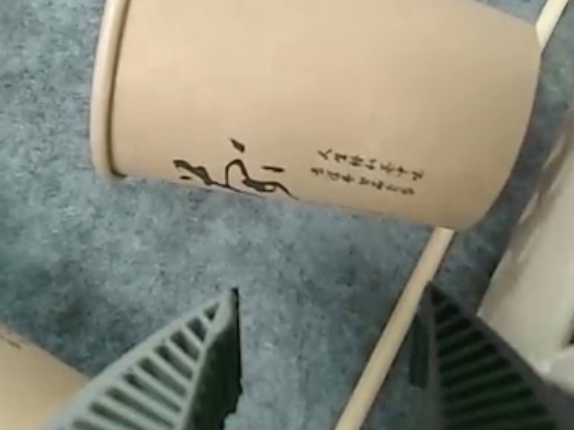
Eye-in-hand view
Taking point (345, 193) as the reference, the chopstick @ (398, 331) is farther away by 1.2 inches.
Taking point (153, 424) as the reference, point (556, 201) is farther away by 2.0 inches.
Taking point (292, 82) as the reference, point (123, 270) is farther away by 2.1 inches.
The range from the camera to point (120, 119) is 5.5 inches.
